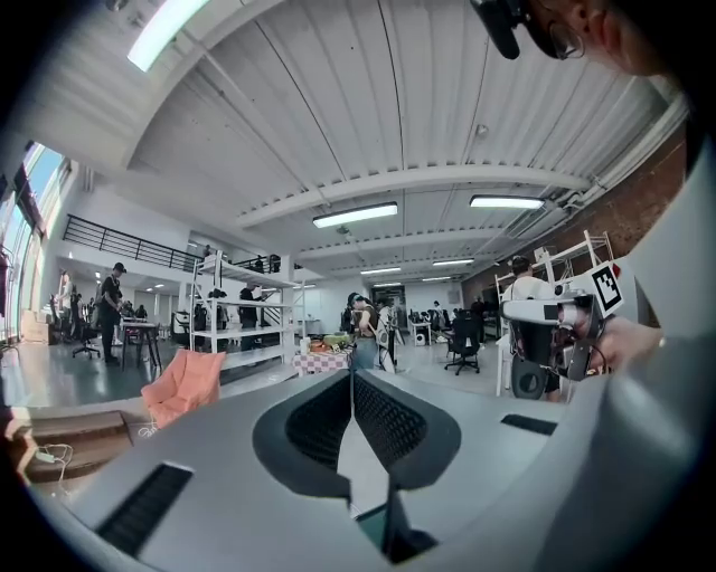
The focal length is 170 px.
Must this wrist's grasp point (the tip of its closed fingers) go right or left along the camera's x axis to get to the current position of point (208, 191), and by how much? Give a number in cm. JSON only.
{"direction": "left", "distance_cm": 197.8}

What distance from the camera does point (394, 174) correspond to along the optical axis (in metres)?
1.780

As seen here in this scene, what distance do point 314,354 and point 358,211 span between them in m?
1.840

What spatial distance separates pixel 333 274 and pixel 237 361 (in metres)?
3.398

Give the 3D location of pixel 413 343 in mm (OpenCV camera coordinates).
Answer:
(1929, 1877, 5145)

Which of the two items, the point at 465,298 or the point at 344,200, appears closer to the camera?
the point at 344,200

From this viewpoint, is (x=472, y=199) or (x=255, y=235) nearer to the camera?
(x=472, y=199)

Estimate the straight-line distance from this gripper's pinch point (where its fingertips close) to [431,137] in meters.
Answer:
2.085

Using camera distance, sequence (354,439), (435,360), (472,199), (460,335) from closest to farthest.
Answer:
(354,439), (472,199), (460,335), (435,360)

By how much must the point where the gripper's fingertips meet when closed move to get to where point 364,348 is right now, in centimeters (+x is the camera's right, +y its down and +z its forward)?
(10.9, 65.5, 173.7)

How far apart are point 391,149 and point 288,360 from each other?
3.916 metres

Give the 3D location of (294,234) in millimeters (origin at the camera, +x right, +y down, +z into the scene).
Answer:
(-1197, -1055, 3246)

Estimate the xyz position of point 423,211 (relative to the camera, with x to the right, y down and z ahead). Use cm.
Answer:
(120.3, -128.6, 266.0)

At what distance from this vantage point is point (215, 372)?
121.1 cm

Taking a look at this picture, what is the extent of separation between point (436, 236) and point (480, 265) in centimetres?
241.8

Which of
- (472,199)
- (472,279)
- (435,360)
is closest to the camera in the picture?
(472,199)

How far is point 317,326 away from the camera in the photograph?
4.937m

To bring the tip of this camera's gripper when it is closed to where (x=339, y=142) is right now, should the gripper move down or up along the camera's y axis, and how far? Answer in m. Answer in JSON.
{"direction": "up", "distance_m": 1.483}

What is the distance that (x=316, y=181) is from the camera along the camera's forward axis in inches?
75.35

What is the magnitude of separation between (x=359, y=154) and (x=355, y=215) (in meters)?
0.748

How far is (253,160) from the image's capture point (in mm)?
1425

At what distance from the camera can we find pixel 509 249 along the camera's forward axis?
3.874 metres

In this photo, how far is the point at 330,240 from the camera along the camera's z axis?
370.4 cm

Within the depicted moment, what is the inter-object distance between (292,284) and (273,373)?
5.454 ft

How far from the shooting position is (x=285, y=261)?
3.727 metres

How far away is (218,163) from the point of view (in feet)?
4.365

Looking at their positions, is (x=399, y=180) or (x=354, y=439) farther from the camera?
(x=399, y=180)
